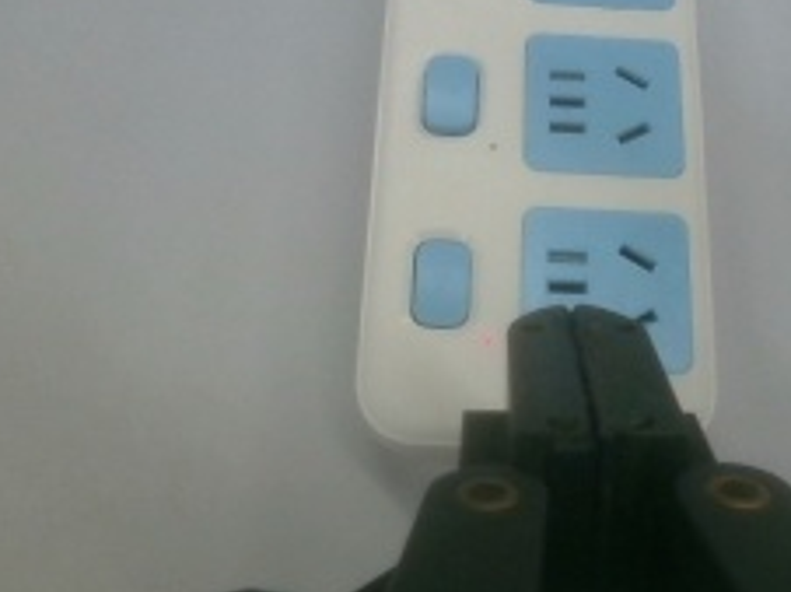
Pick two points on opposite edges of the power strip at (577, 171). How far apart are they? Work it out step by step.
Actual span ≈ 6.9 cm
Edge pixels: (376, 171), (701, 171)
Span in pixels = 701 - 376 = 325 px
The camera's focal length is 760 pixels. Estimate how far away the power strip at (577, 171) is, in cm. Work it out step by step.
Depth = focal length * actual span / span in pixels = 760 * 6.9 / 325 = 16.1 cm
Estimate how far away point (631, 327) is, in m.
0.11
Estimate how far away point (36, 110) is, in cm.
18.7
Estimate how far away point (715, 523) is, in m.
0.07
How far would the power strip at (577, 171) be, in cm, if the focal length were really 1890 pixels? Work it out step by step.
Depth = focal length * actual span / span in pixels = 1890 * 6.9 / 325 = 40.1 cm
